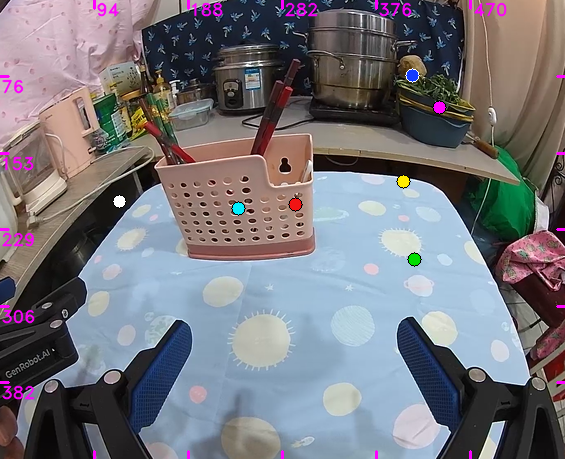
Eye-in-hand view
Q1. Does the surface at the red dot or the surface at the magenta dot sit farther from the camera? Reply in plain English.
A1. I think the surface at the magenta dot.

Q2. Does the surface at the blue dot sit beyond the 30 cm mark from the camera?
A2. yes

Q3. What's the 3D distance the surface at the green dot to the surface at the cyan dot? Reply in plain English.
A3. Around 24.2 cm.

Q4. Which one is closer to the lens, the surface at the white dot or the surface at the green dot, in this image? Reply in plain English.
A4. The surface at the green dot is closest.

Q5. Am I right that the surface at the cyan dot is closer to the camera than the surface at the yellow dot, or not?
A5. yes

